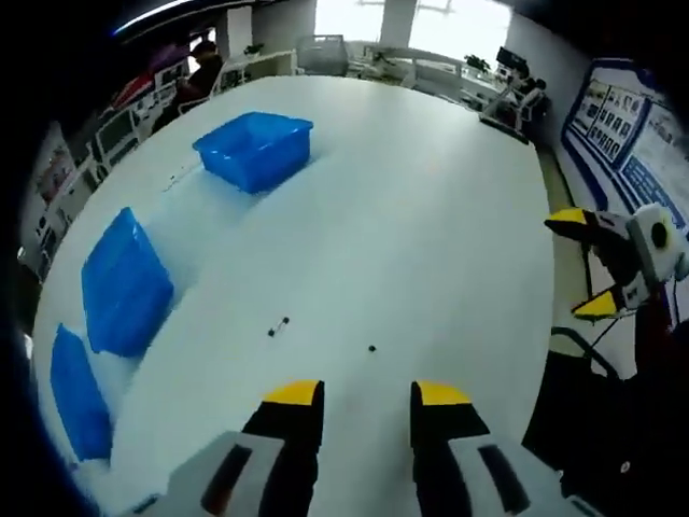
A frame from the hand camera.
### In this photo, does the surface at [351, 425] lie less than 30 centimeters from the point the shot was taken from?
yes

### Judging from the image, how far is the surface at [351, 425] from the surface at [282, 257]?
15.6 centimeters

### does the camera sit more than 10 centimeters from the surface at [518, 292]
yes

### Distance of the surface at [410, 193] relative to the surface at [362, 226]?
8.5 centimeters

